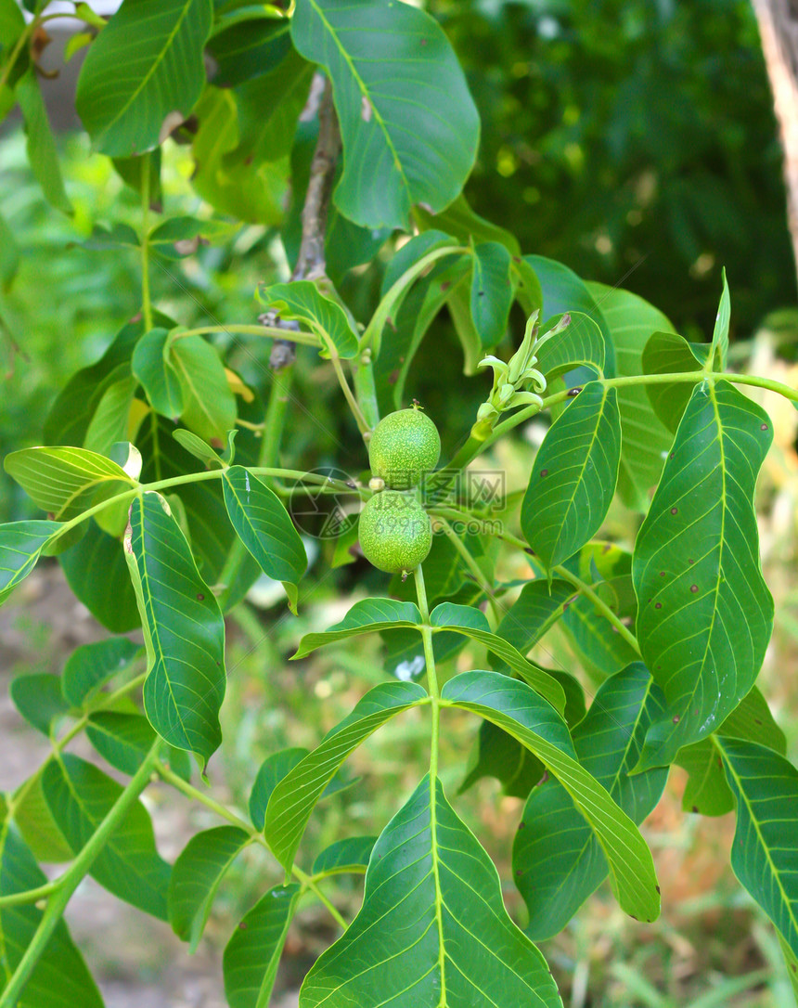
[INFO] depth reading for the green walnut fruit located at column 395, row 531: 51.0 centimeters
[INFO] the green stem located at column 213, row 475 depth (from camera): 51.6 centimeters
[INFO] farther of the green leaf located at column 704, row 569 and the brown woody branch: the brown woody branch
[INFO] the pair of green walnuts distance to camera: 52.7 centimeters
[INFO] nearer of pixel column 232, row 155 and pixel column 154, row 536: pixel column 154, row 536
